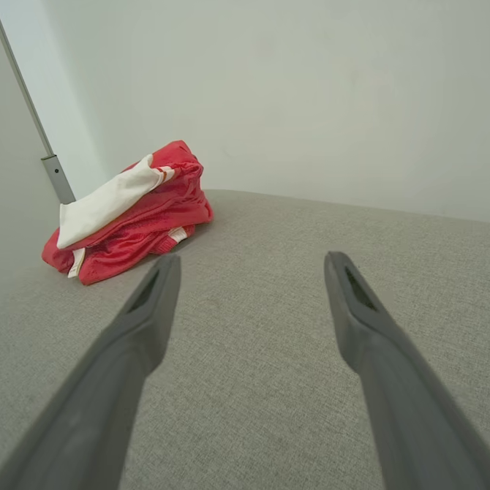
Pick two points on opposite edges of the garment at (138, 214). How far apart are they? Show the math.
Real span: about 20.2 cm
Opposite edges: (51, 266), (200, 179)
Span in pixels = sqrt((200 - 51)^2 + (266 - 179)^2) = 173 px
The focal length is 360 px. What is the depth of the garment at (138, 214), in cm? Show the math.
Distance from the camera = focal length * real span / span in pixels = 360 * 20.2 / 173 = 42.0 cm
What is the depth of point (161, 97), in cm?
87.2
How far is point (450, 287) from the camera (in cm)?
27.1
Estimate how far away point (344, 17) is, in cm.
54.2
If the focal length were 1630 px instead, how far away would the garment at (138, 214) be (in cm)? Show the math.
Distance from the camera = focal length * real span / span in pixels = 1630 * 20.2 / 173 = 190.3 cm
